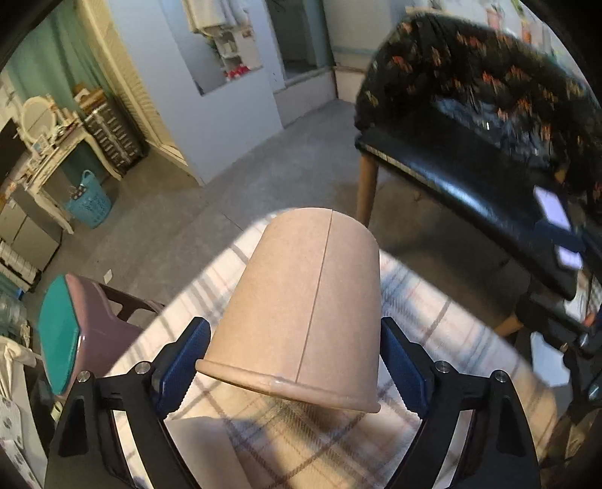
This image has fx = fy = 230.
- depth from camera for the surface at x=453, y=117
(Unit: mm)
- 376 millimetres
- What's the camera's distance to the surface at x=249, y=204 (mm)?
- 995 millimetres
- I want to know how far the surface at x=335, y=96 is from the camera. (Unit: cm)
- 143.3 centimetres
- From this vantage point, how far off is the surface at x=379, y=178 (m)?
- 0.950 metres
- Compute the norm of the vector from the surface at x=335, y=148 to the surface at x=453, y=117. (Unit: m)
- 0.791 metres
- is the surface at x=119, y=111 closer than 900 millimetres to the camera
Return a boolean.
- false
